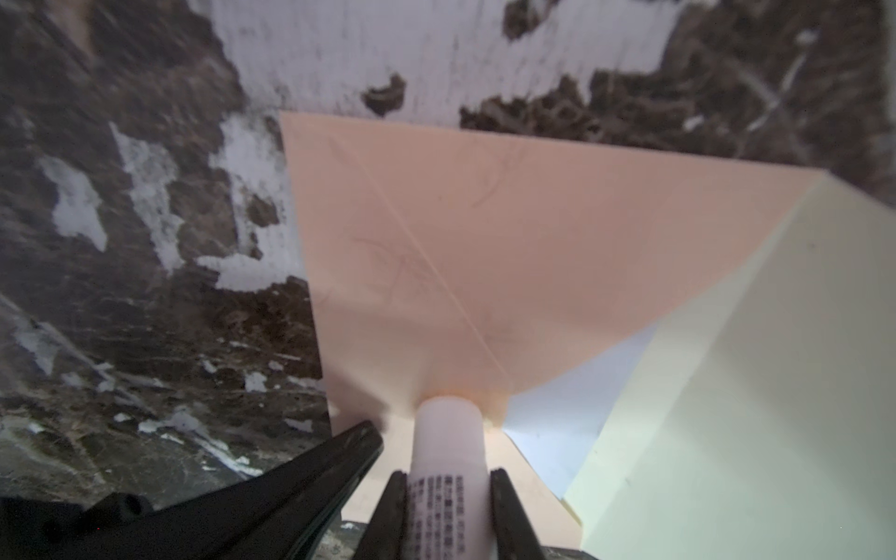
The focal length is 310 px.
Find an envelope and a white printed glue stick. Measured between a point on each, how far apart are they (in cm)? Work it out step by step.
Envelope: pixel (496, 255), depth ≈ 7.8 cm
White printed glue stick: pixel (449, 531), depth ≈ 7.3 cm
Gap in the image plane ≈ 6.2 cm
Depth gap = 7.8 - 7.3 = 0.5 cm
Straight-line distance = √(gap in the image plane² + depth gap²) = √(6.2² + 0.5²) = 6.2 cm
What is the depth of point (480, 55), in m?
0.061
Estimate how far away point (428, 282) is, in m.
0.083
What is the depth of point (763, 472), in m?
0.105
